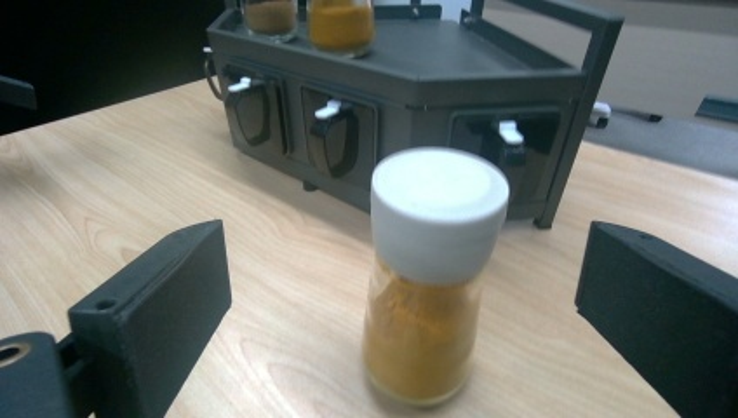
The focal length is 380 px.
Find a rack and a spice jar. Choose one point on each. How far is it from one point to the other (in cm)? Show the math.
Rack: pixel (451, 79), depth ≈ 29.0 cm
Spice jar: pixel (434, 279), depth ≈ 18.1 cm
Difference across the image ≈ 13.7 cm
Depth difference = 29.0 - 18.1 = 10.9 cm
Distance = sqrt(difference across the image^2 + depth difference^2) = sqrt(13.7^2 + 10.9^2) = 17.5 cm
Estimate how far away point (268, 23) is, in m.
0.404
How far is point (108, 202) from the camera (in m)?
0.421
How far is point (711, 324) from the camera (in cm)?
6.5
